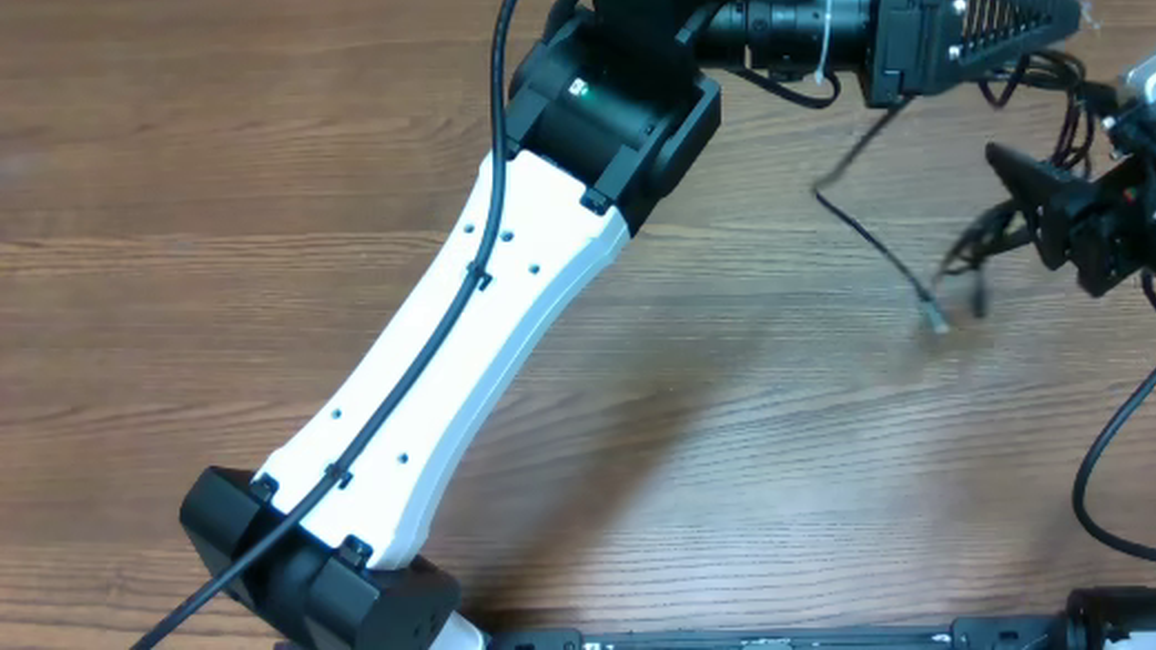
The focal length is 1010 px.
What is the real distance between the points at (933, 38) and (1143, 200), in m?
0.15
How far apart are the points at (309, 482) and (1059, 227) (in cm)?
38.0
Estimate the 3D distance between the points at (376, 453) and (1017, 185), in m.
0.38
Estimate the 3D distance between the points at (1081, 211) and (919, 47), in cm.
13.8
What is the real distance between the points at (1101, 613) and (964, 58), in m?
0.42
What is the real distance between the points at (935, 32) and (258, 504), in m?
0.36
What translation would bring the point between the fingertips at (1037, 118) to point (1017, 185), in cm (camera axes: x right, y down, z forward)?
-1.6, 4.0, -1.2
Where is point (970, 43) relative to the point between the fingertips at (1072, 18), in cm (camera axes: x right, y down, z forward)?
-4.6, 0.9, 1.2
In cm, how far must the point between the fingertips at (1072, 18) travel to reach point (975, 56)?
5.2
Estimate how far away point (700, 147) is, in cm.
47.4
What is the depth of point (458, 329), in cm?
41.8
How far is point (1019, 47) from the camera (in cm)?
48.0
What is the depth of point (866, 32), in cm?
46.2
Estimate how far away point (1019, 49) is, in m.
0.48
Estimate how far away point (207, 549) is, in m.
0.41
